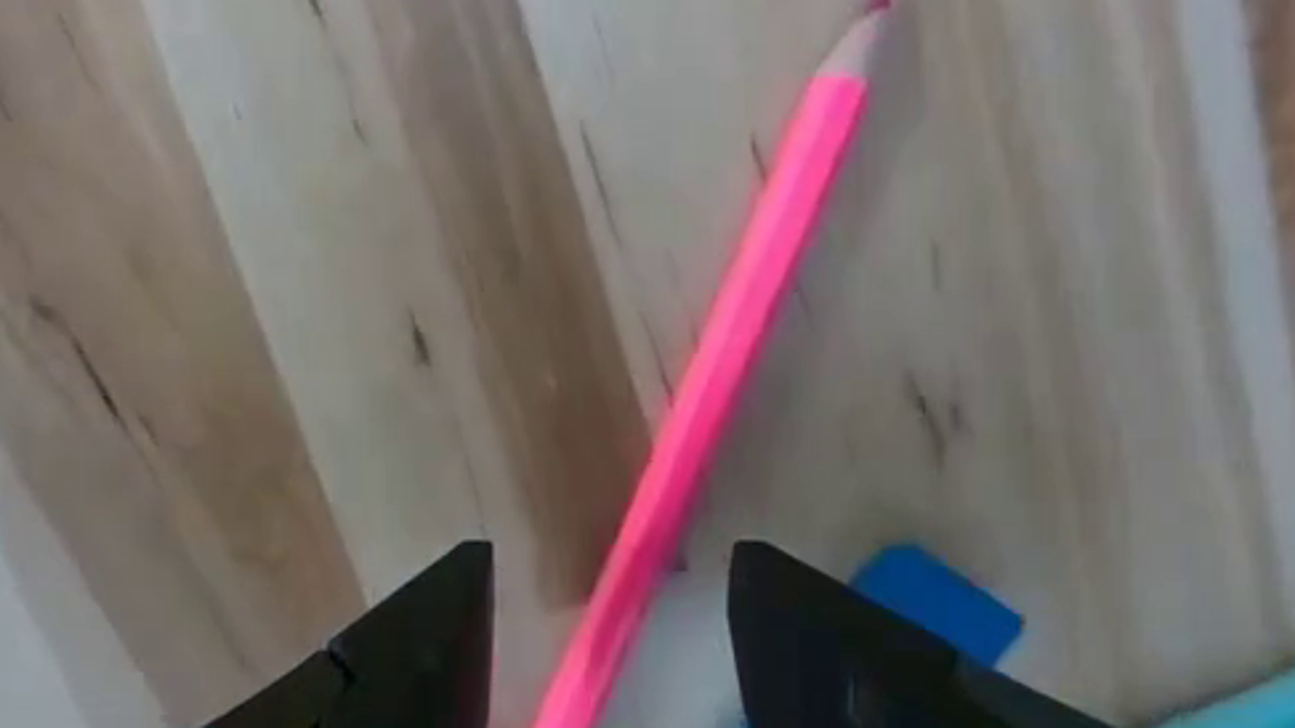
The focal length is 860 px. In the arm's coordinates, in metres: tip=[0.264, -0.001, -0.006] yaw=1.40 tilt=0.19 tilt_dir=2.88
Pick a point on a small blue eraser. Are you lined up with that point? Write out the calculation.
Small blue eraser: at (940, 596)
Where the gripper would land: (622, 567)
Gap right in the image ≈ 0.043 m
Gap up in the image ≈ -0.005 m
Image right, in the arm's axes = (cos(yaw), sin(yaw)) = (cos(1.40), sin(1.40)) = (0.170, 0.985)
Image up, in the arm's axes = (-sin(yaw), cos(yaw)) = (-0.985, 0.170)
Move = gap right × image right + gap up × image up = 0.043 × (0.170, 0.985) + (-0.005) × (-0.985, 0.170) = (0.012, 0.042) m
Goal = tip + move = (0.264, -0.001) + (0.012, 0.042) = (0.276, 0.041) m
Distance to move = √(0.012² + 0.042²) = 0.044 m
Lined up (within 0.02 m)? 0.044 ≥ 0.02, so no
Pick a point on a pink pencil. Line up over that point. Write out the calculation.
Pink pencil: at (716, 389)
Where the gripper would land: (622, 567)
Gap right in the image ≈ 0.012 m
Gap up in the image ≈ 0.024 m
Image right, in the arm's axes = (cos(yaw), sin(yaw)) = (cos(1.40), sin(1.40)) = (0.170, 0.985)
Image up, in the arm's axes = (-sin(yaw), cos(yaw)) = (-0.985, 0.170)
Move = gap right × image right + gap up × image up = 0.012 × (0.170, 0.985) + 0.024 × (-0.985, 0.170) = (-0.022, 0.016) m
Goal = tip + move = (0.264, -0.001) + (-0.022, 0.016) = (0.242, 0.015) m
Distance to move = √((-0.022)² + 0.016²) = 0.027 m
Already lined up (within 0.02 m)? 0.027 ≥ 0.02, so no
